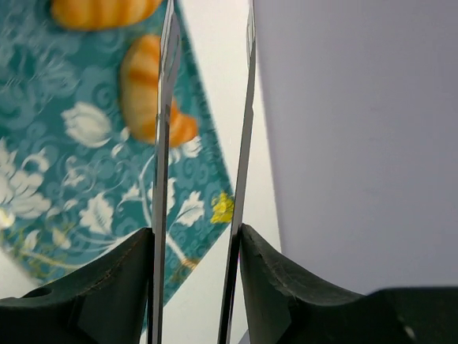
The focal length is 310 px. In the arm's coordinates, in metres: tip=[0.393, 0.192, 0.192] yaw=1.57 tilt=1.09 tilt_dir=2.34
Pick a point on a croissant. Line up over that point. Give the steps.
Croissant: pixel (146, 99)
Going straight down, the gripper lands at: (30, 192)
Offset right in the picture ≈ 0.094 m
Offset up in the picture ≈ 0.074 m
Picture right, in the arm's axes = (cos(yaw), sin(yaw)) = (cos(1.57), sin(1.57)) = (0.001, 1.000)
Picture up, in the arm's axes = (-sin(yaw), cos(yaw)) = (-1.000, 0.001)
Move = offset right * picture right + offset up * picture up = 0.094 * (0.001, 1.000) + 0.074 * (-1.000, 0.001) = (-0.074, 0.094) m
New position = tip + move = (0.393, 0.192) + (-0.074, 0.094) = (0.319, 0.286) m
Distance to move = sqrt((-0.074)^2 + 0.094^2) = 0.120 m
Lined up before moving (within 0.02 m)? 0.120 >= 0.02, so no
